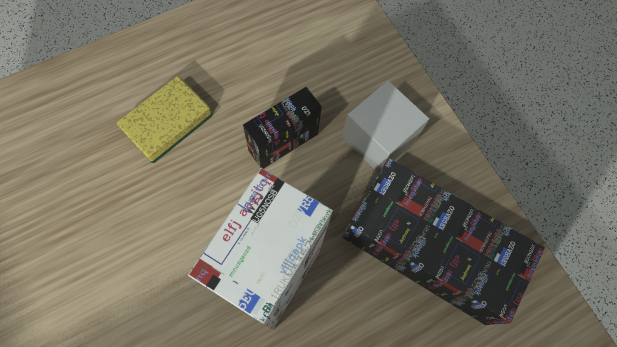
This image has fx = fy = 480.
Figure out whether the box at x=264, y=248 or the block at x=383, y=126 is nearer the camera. The box is nearer the lens.
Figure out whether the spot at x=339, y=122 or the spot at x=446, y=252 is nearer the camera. The spot at x=446, y=252 is nearer the lens.
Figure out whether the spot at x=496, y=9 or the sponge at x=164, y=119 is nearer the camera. The sponge at x=164, y=119 is nearer the lens.
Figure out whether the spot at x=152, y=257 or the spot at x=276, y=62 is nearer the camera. The spot at x=152, y=257 is nearer the lens.
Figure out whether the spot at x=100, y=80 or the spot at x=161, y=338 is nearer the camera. The spot at x=161, y=338 is nearer the lens.
